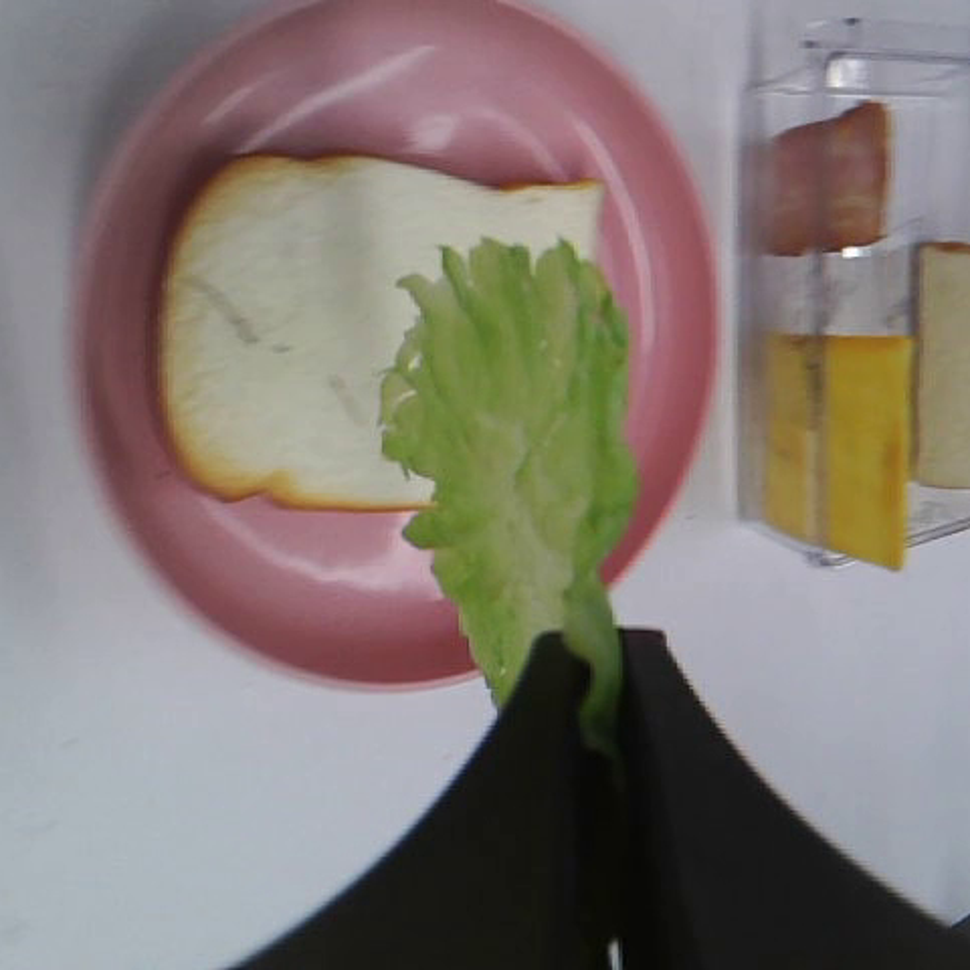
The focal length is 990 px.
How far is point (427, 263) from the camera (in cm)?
29.6
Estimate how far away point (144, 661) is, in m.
0.30
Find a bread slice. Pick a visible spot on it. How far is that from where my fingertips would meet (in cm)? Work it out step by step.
Where the fingertips would meet: pixel (591, 702), depth ≈ 12.1 cm
Bread slice: pixel (283, 312), depth ≈ 27.8 cm
Ahead = object depth - fingertip depth = 27.8 - 12.1 = 15.7 cm
Right of the fingertips ≈ -8.5 cm
Down from the fingertips ≈ -6.7 cm
Straight-line distance = √(ahead² + right² + down²) = √(15.7² + (-8.5)² + (-6.7)²) = 19.1 cm
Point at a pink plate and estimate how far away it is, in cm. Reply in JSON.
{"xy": [471, 89], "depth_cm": 31.2}
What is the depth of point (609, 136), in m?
0.33
